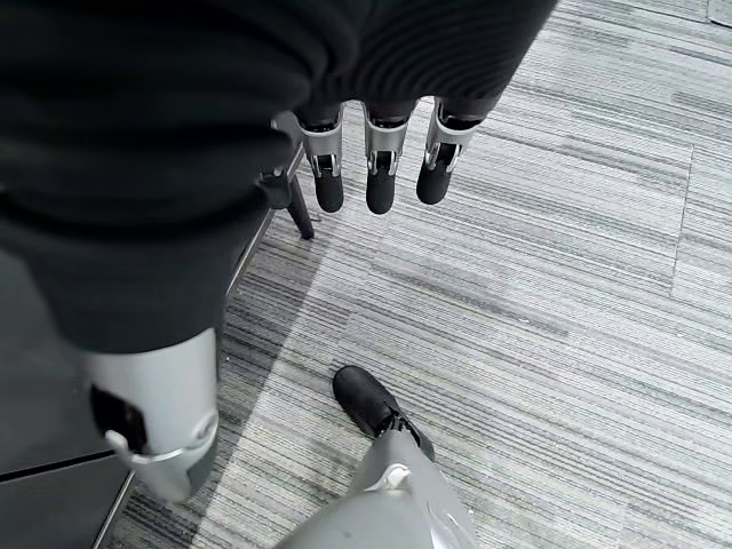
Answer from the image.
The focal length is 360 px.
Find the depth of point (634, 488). roughly 49.9 cm
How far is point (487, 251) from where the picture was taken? roughly 62.5 cm
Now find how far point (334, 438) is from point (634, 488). roughly 42.6 cm
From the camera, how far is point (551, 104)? roughly 70.4 cm
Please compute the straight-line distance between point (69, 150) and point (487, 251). roughly 64.4 cm
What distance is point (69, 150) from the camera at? roughly 4.6 cm
